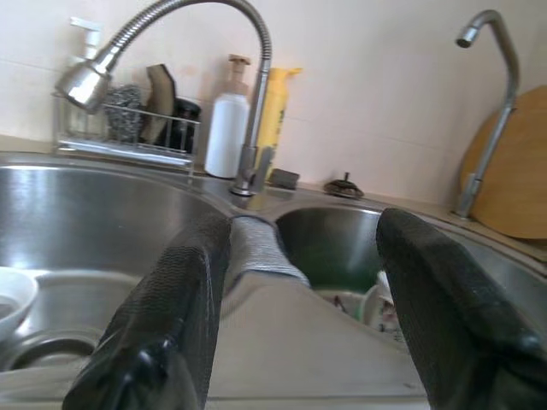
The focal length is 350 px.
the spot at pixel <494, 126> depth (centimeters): 62.6
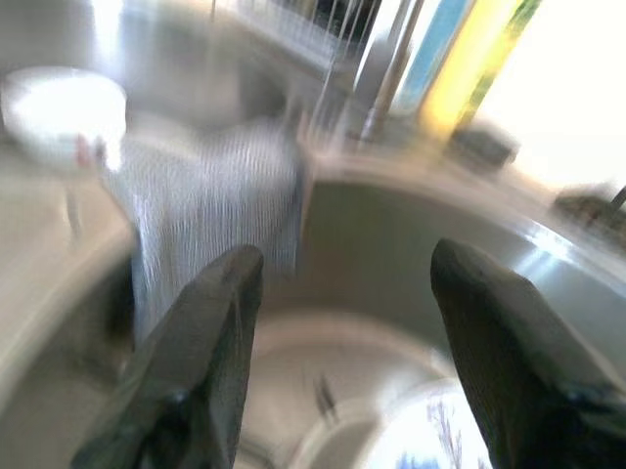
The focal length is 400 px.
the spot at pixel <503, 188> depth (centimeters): 35.7
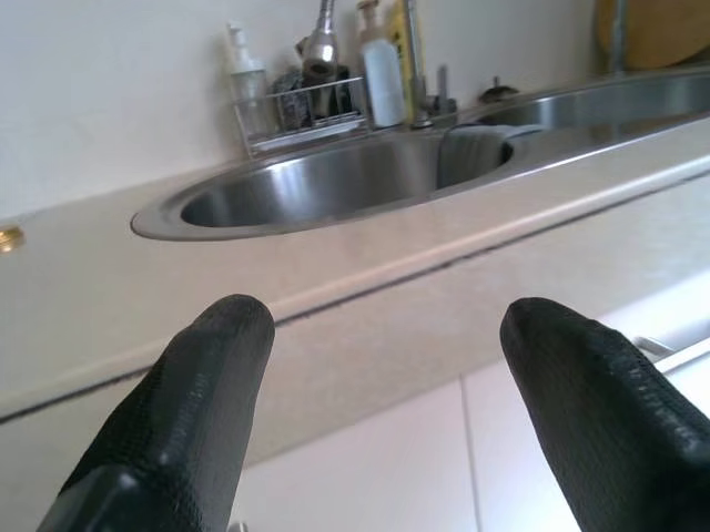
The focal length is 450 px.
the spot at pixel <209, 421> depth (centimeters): 6.5
